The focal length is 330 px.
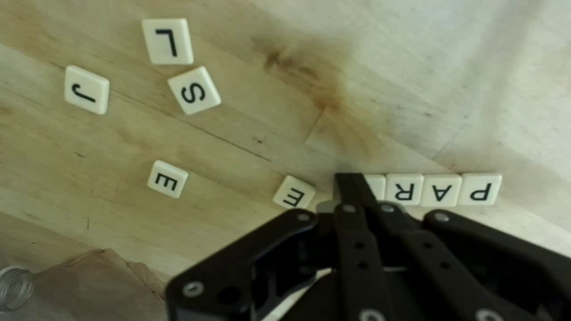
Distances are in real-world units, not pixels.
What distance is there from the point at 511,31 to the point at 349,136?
3.05 inches

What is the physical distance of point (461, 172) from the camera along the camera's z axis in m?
0.167

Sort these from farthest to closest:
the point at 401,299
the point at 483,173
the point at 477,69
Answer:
the point at 483,173 → the point at 477,69 → the point at 401,299

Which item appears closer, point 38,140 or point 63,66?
point 63,66

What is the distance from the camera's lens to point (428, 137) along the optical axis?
6.24 inches

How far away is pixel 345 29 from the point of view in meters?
0.136

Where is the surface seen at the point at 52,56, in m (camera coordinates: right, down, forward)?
(-0.110, -0.049, 0.153)

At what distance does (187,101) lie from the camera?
15.4 cm

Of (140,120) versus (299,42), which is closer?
(299,42)

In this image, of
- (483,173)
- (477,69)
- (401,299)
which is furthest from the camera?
(483,173)

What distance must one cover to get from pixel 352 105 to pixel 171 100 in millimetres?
88

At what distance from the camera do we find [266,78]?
5.90 inches

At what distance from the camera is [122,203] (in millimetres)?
199

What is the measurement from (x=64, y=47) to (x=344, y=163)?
14.4cm

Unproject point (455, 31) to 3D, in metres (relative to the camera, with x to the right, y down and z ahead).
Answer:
(0.068, -0.053, 0.133)

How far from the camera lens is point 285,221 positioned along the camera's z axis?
11.6 cm

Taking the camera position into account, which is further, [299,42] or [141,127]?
[141,127]

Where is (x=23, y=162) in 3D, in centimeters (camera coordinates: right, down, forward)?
(-15.2, 0.1, 18.8)

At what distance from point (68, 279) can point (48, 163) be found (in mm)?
101

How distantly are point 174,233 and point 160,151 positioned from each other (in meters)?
0.061

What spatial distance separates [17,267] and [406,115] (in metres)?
0.260

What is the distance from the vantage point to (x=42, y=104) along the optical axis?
167mm

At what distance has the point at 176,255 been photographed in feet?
0.719
